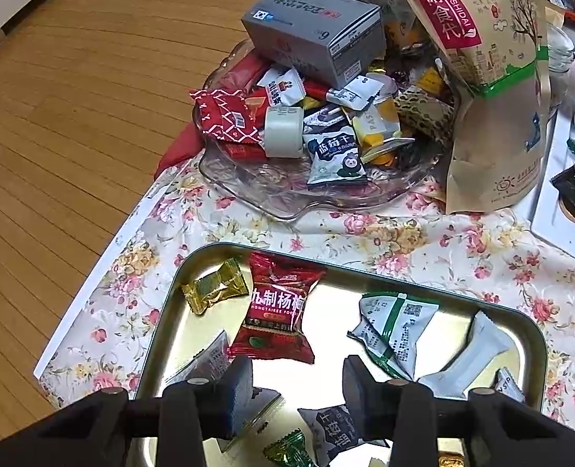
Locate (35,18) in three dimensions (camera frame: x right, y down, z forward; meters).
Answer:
(-1.073, -0.951, 1.244)

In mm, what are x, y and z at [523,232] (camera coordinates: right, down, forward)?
(225, -5, 330)

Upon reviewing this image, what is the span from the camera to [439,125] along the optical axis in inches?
13.73

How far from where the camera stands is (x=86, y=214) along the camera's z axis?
2.500 ft

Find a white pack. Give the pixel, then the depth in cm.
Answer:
(469, 356), 27.9 cm

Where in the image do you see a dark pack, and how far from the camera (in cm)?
(335, 433), 25.8 cm

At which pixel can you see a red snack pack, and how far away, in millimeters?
[279,314], 293 millimeters

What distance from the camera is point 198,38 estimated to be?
0.990m

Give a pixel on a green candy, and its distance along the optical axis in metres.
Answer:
[293, 454], 0.264 metres

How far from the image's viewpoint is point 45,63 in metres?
1.055

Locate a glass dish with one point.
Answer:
[295,201]

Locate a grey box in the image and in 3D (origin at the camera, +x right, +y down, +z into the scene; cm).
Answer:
[314, 32], at (2.3, -18.7, 33.0)

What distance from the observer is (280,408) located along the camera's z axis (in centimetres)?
29.0

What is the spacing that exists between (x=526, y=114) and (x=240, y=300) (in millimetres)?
303

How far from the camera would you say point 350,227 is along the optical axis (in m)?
0.332

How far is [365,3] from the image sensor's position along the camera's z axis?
33.4 cm

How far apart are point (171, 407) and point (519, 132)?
339 millimetres

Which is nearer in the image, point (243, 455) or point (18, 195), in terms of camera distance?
point (243, 455)

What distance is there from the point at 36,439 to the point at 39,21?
5.861 ft

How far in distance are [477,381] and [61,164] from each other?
0.942 m

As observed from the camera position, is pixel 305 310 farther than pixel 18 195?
No

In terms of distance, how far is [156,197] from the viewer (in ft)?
1.282

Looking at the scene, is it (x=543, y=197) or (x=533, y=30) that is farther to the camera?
(x=543, y=197)
